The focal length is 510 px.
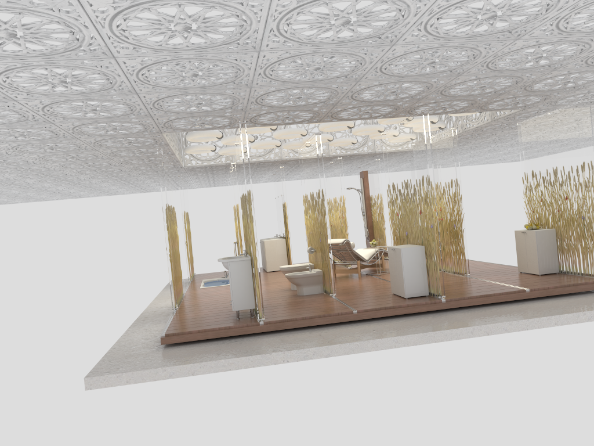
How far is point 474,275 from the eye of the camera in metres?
9.02

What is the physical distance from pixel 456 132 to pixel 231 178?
5160 millimetres

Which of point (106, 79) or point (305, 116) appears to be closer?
point (106, 79)

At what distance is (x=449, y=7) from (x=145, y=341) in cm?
546

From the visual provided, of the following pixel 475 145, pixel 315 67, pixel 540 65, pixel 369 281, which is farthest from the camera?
pixel 475 145

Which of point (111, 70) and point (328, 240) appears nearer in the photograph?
point (111, 70)

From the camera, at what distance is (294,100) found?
21.9 ft

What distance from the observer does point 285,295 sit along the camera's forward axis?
28.7ft

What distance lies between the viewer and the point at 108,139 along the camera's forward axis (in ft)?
26.3

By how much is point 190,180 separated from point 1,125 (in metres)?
10.0

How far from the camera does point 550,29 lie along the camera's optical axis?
15.4ft

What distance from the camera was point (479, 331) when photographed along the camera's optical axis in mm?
6060

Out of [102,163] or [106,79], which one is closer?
[106,79]

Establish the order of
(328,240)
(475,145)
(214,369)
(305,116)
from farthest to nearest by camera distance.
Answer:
1. (475,145)
2. (328,240)
3. (305,116)
4. (214,369)

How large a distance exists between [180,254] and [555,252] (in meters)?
6.56

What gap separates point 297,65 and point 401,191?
359 cm

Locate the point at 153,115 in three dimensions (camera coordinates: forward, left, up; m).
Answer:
(6.65, 1.86, 1.39)

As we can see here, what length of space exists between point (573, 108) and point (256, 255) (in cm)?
521

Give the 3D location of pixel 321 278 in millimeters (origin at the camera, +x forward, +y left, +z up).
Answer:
(8613, -403, -928)

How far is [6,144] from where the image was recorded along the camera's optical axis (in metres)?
7.65

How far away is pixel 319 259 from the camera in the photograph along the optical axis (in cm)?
874

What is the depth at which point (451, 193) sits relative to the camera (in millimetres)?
9166

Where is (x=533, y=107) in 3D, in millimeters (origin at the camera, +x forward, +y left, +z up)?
(8804, -4055, 1971)
